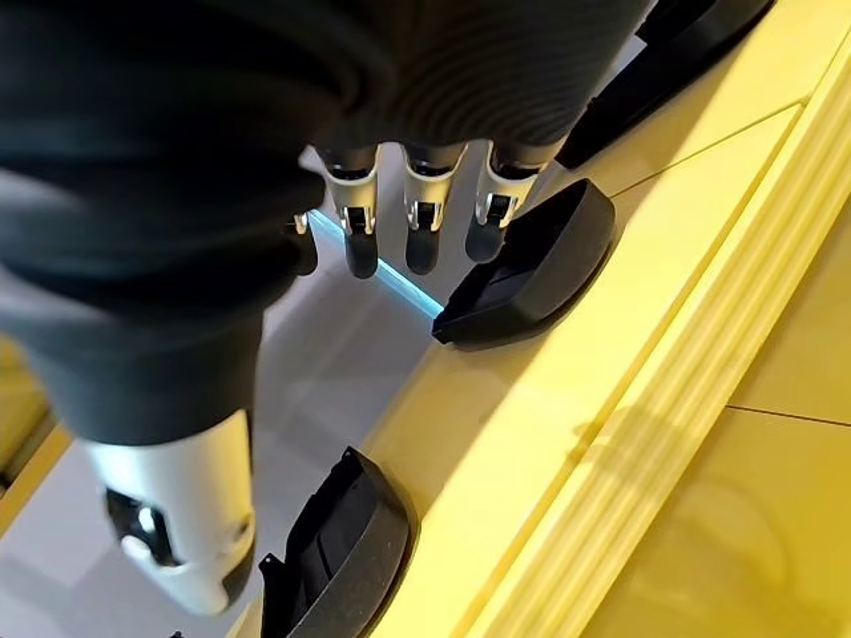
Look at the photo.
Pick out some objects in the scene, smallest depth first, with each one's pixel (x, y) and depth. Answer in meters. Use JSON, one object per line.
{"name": "black plastic part", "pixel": [422, 250], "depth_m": 0.177}
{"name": "black plastic part", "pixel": [362, 255], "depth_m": 0.180}
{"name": "black plastic part", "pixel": [685, 39], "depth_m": 0.380}

